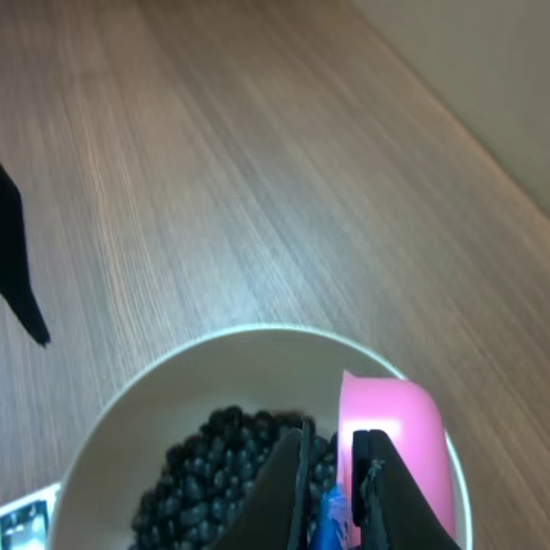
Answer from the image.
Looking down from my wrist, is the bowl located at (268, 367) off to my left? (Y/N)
Y

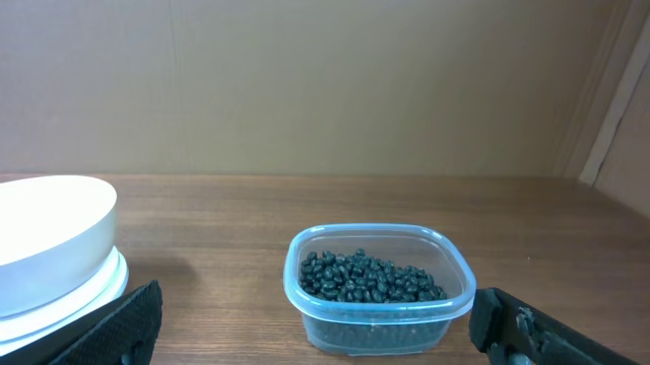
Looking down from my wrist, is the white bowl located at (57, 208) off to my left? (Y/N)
Y

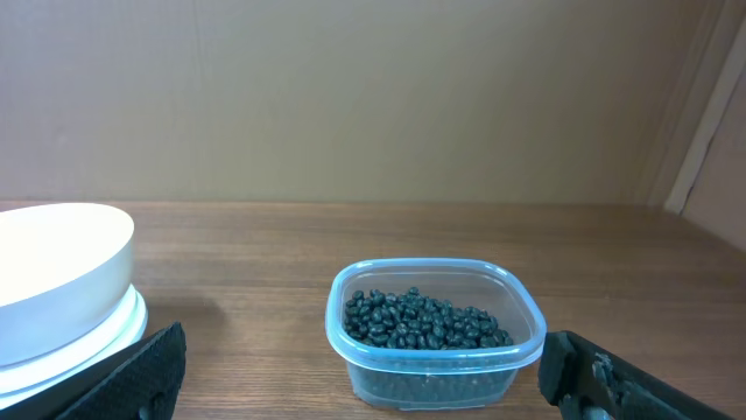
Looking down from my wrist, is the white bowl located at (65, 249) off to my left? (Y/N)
Y

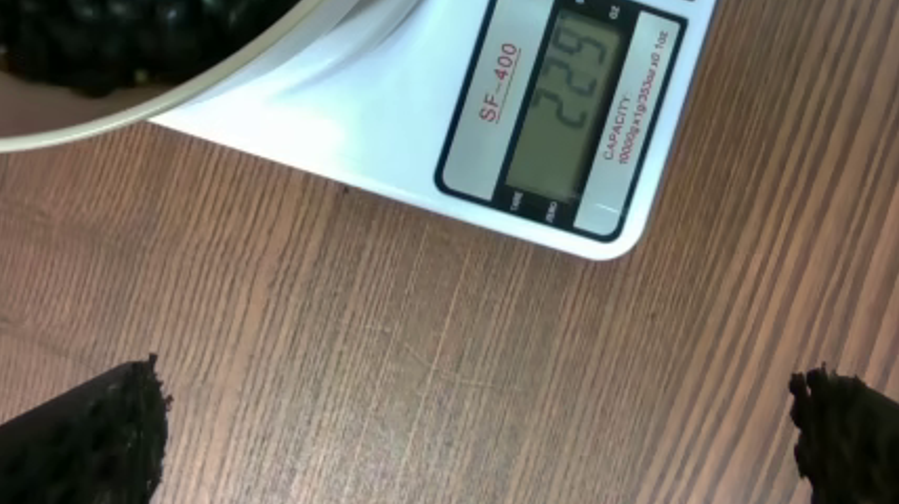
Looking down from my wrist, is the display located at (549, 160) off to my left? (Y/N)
N

